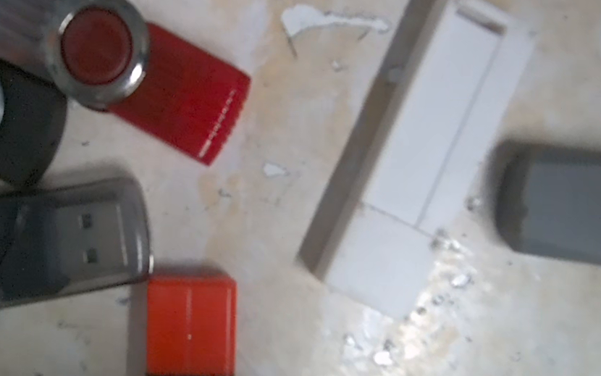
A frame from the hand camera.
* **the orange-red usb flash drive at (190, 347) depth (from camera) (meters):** 0.083
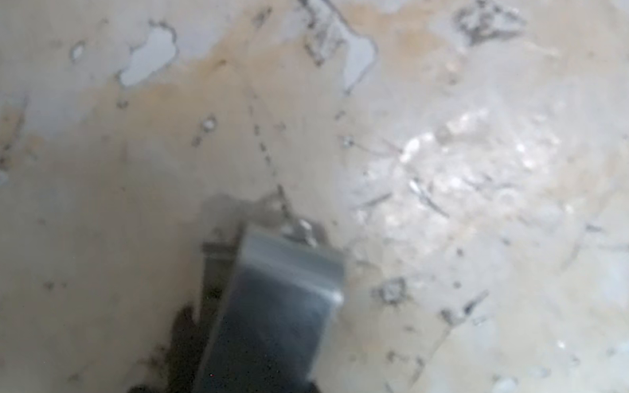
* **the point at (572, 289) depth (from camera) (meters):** 0.095
